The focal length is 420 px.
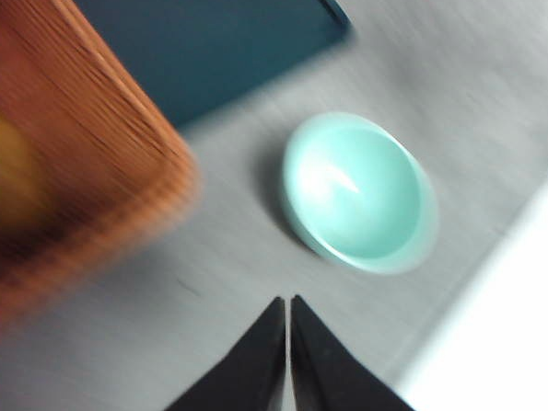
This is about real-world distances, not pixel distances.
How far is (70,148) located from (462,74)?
42.8cm

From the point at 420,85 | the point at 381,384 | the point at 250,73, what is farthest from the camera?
the point at 420,85

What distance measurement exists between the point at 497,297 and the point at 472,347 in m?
0.061

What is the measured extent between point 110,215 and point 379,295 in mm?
223

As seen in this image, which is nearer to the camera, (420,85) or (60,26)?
(60,26)

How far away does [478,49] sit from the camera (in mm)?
518

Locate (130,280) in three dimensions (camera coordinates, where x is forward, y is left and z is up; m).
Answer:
(0.295, 0.100, -0.053)

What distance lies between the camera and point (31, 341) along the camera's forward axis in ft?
0.868

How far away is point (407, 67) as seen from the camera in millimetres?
464

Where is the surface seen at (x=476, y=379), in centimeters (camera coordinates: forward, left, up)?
(35.4, -17.4, -15.0)

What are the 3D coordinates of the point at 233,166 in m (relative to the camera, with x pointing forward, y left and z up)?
(0.351, 0.034, 0.032)

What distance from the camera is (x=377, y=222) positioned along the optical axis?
0.363 m

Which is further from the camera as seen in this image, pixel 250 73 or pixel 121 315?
pixel 250 73

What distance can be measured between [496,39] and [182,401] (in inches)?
23.97

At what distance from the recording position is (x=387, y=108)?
43.2 centimetres

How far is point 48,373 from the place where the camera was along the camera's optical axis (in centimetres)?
26.2

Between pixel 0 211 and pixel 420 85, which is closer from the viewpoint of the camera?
pixel 0 211

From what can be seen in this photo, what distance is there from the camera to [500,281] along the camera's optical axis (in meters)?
0.400

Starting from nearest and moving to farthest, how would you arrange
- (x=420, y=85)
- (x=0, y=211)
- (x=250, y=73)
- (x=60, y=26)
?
(x=0, y=211) < (x=60, y=26) < (x=250, y=73) < (x=420, y=85)

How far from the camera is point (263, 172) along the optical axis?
1.179 feet

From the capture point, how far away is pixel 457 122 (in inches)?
18.08

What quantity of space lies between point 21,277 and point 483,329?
0.363 m

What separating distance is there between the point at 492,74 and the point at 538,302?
27.8 centimetres
